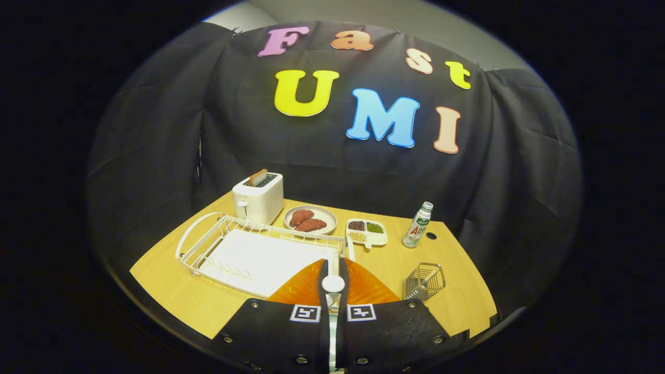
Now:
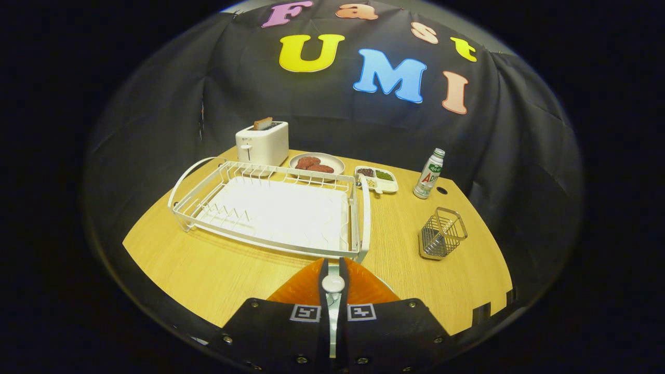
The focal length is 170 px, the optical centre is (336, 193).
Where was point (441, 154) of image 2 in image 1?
[429, 208]
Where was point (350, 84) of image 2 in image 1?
[344, 131]
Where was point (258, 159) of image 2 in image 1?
[254, 215]
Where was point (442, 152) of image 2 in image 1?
[430, 206]
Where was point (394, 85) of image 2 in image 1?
[386, 129]
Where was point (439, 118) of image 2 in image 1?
[430, 160]
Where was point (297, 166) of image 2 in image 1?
[291, 220]
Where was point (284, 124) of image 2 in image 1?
[279, 178]
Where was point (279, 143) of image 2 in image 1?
[274, 198]
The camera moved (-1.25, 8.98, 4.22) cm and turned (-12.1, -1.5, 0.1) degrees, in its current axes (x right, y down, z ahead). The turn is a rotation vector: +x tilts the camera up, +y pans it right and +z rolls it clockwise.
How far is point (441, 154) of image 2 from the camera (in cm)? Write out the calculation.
Same point in image 1: (429, 208)
Lens distortion: too large to triangulate
Depth ≈ 44.8 cm
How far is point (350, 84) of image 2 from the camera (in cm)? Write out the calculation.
Same point in image 1: (344, 131)
Lens distortion: too large to triangulate
Depth ≈ 64.1 cm
